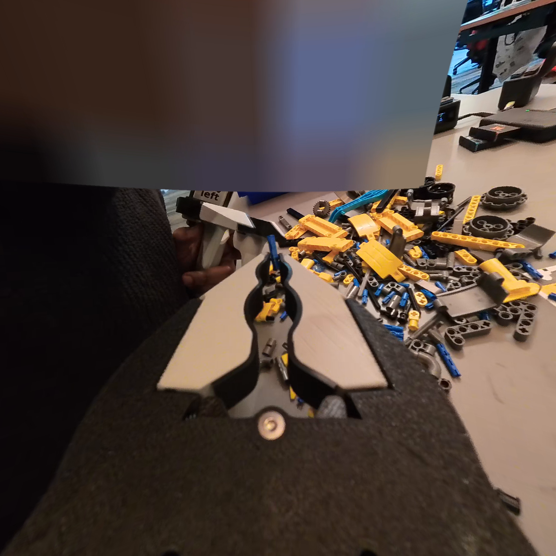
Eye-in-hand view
**Say the depth of the spot at pixel (524, 57). Use millimeters. Leave out the unit.**
2248

**Measure the spot at pixel (266, 226) to the blue pin at pixel (272, 248), straight line. Use millimeters. Leave out the unit.**
74

**If you stretched a string from the spot at pixel (400, 282) straight to the spot at pixel (524, 57), how long would it be, in millimeters? Leave out the unit.**
3699

**How far are the spot at pixel (88, 267) and the spot at pixel (212, 289) from each other, in millimeters? Leave out the unit.**
123

**Measure the straight-line distance from the spot at pixel (201, 335) to the spot at pixel (117, 275). Use millimeters. Leave out the unit.**
143

**Find the distance between the spot at pixel (117, 275) and the camera. Use millimeters. Leave out the unit.**
181

